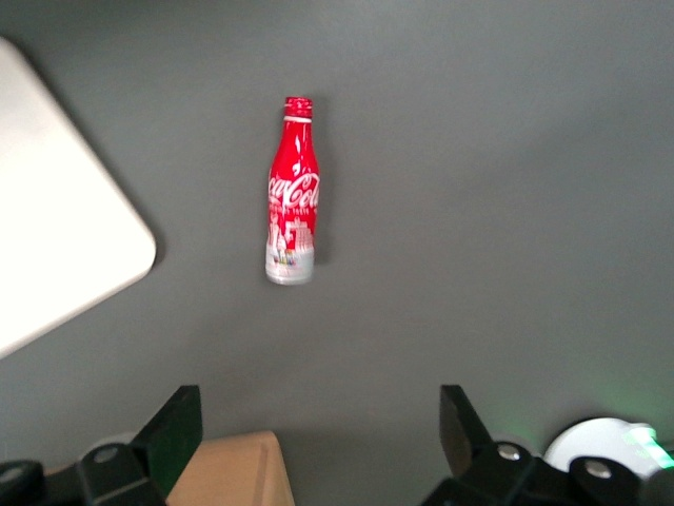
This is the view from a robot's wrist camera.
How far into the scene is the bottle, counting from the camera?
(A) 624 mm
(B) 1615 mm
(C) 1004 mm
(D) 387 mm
D
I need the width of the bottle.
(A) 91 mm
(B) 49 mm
B
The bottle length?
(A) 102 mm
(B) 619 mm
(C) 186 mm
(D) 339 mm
C
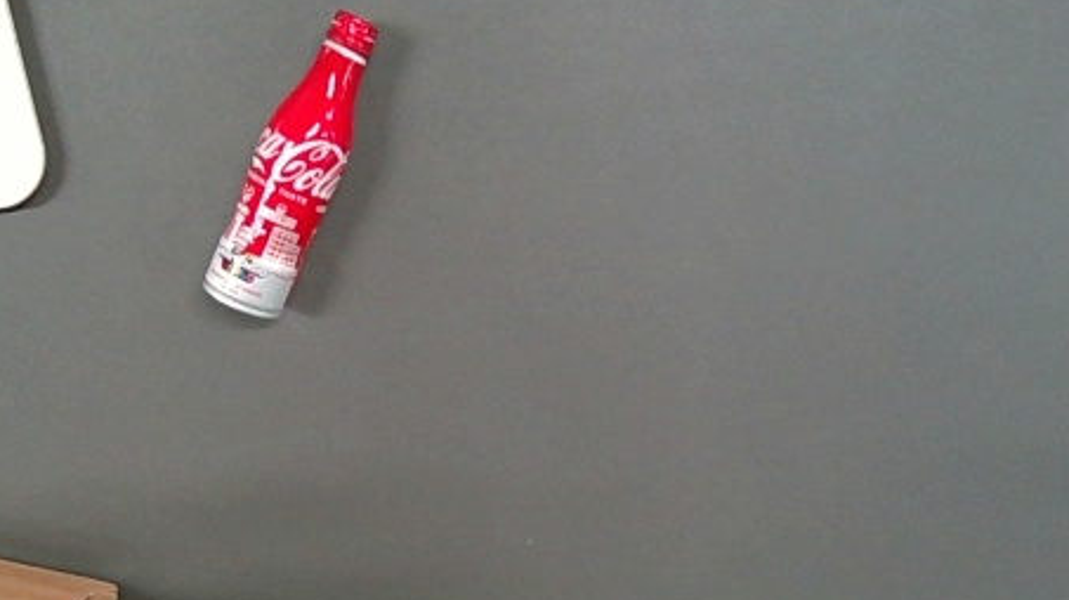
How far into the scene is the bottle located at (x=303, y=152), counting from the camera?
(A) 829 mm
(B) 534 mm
B
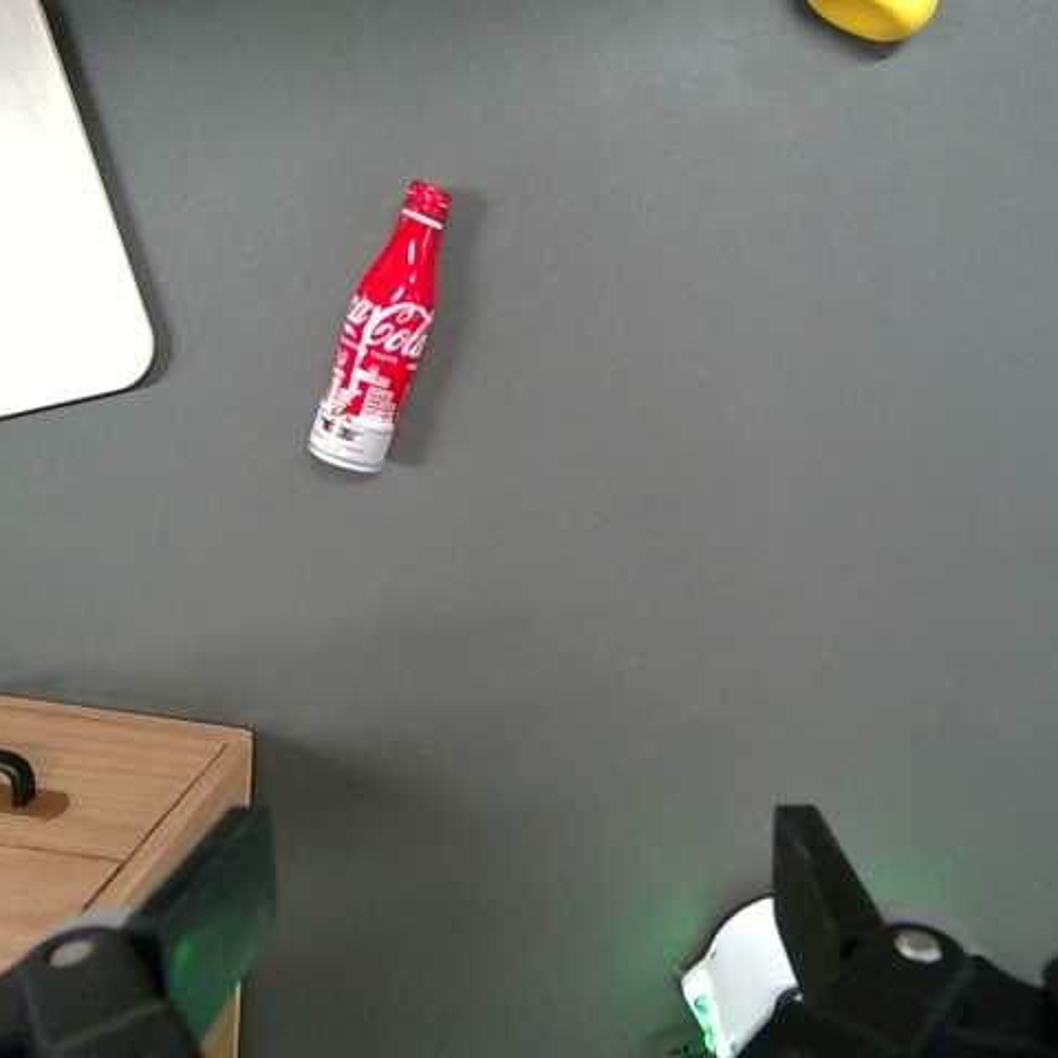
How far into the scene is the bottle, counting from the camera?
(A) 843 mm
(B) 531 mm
B
